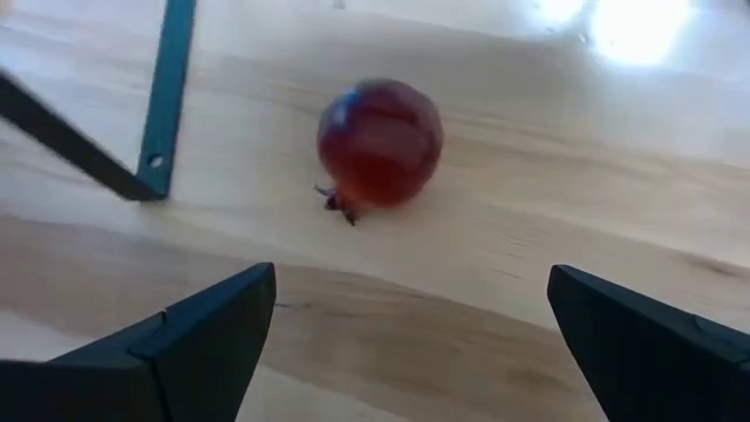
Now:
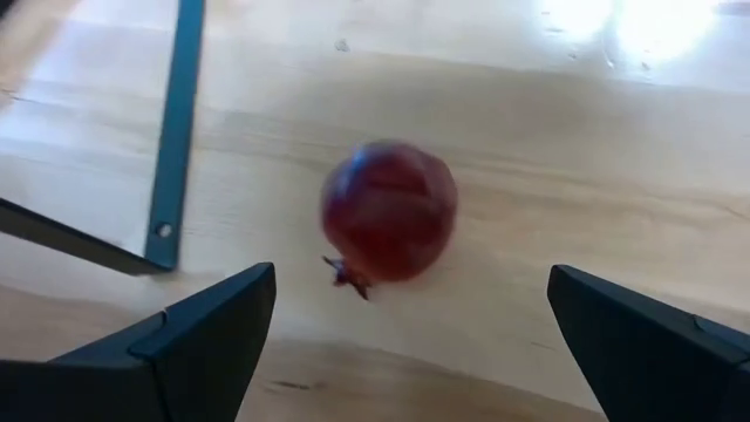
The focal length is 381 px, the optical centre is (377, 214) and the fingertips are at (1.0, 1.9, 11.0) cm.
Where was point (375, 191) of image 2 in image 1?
[371, 120]
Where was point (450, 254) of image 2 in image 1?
[431, 193]
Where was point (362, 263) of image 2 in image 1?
[355, 187]
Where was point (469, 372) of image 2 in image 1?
[444, 295]
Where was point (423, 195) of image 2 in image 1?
[415, 126]
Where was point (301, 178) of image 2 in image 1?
[296, 120]
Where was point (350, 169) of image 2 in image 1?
[348, 100]
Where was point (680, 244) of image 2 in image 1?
[632, 194]
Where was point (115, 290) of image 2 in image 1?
[106, 215]
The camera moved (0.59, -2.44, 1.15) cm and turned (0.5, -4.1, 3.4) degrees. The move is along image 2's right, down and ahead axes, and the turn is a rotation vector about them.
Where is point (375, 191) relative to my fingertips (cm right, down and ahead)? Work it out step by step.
Same point in image 1: (371, 120)
Lens distortion: small
Without the rotation = (371, 120) rotated by (-0.5, 4.1, -3.4) degrees = (393, 123)
Parallax in y = 123 - 191 = -68 px
Pixels from centre = 123 - 214 = -91 px
Depth = (focal length * move down - pixels from centre * move ahead) / parallax = (381 * (-2.44) - (-91) * 1.15) / (-68) = (-929.64 - (-104.65)) / (-68) = -824.99 / (-68) = 12.1 cm
Right of the camera = (x - centre x) * depth / focal length = (375 - 377) * 12.1 / 381 = -0.1 cm
Down from the camera = (y - centre y) * depth / focal length = (191 - 214) * 12.1 / 381 = -0.7 cm
Offset = (right, down, depth) - fingertips = (-0.1, -0.7, 12.1) - (1.0, 1.9, 11.0) = (-1.1, -2.6, 1.1) cm
Would the fingertips close on that exact spot? no
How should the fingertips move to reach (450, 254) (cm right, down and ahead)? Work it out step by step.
Same point in image 1: (431, 193)
Lens distortion: small
Without the rotation = (431, 193) rotated by (-0.5, 4.1, -3.4) degrees = (458, 192)
Parallax in y = 192 - 254 = -62 px
Pixels from centre = 192 - 214 = -22 px
Depth = (focal length * move down - pixels from centre * move ahead) / parallax = (381 * (-2.44) - (-22) * 1.15) / (-62) = (-929.64 - (-25.3)) / (-62) = -904.34 / (-62) = 14.6 cm
Right of the camera = (x - centre x) * depth / focal length = (450 - 377) * 14.6 / 381 = 2.8 cm
Down from the camera = (y - centre y) * depth / focal length = (254 - 214) * 14.6 / 381 = 1.5 cm
Offset = (right, down, depth) - fingertips = (2.8, 1.5, 14.6) - (1.0, 1.9, 11.0) = (1.8, -0.4, 3.6) cm
Would the fingertips close on that exact spot? no
